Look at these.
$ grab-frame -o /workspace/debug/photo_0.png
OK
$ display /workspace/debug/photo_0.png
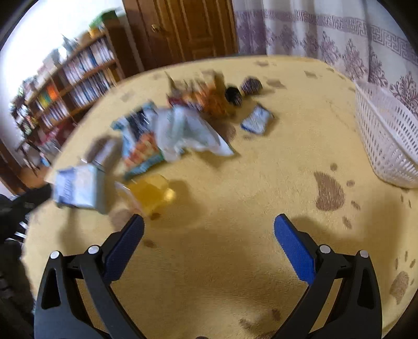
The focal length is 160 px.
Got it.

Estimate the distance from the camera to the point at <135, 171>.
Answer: Estimated at 0.17 meters.
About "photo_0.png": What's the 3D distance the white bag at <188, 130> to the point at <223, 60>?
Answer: About 0.36 meters, straight-line.
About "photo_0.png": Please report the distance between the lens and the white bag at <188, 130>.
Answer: About 0.17 meters from the camera.
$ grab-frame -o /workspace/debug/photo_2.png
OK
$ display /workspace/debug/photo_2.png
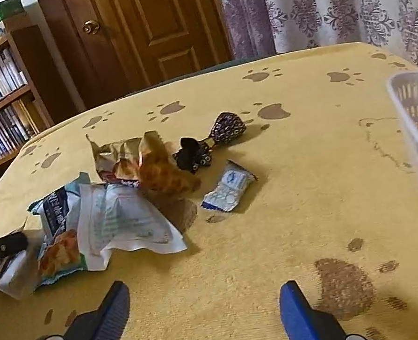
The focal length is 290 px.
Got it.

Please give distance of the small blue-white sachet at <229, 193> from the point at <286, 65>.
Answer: roughly 0.34 meters
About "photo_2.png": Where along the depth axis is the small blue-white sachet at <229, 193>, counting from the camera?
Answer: The small blue-white sachet at <229, 193> sits about 0.22 meters away.
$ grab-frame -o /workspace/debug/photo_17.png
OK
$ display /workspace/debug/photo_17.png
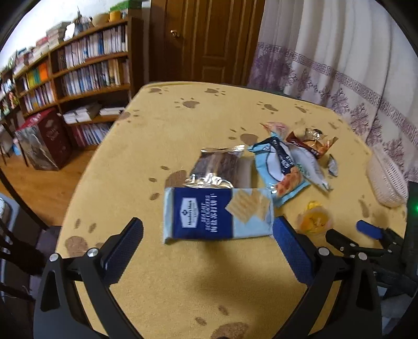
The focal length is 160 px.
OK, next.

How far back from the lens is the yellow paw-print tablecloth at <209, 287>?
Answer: The yellow paw-print tablecloth at <209, 287> sits about 0.13 meters away.
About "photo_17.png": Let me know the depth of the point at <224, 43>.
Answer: I'd estimate 0.92 meters.
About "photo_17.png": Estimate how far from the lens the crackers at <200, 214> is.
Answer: 0.16 meters, roughly.
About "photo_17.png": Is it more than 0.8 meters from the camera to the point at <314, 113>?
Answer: no
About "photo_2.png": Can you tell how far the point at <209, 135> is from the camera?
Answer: Estimated at 0.30 meters.
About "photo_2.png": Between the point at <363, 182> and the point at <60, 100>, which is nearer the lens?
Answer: The point at <363, 182> sits closer.
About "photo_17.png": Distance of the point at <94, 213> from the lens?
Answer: About 0.16 meters from the camera.
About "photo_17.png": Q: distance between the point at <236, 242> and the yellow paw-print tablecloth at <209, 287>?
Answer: The distance is about 0.06 meters.
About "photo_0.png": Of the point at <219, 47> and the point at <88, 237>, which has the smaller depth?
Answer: The point at <88, 237>, by the look of it.
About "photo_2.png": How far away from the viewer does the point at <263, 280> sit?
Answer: 0.17 meters.
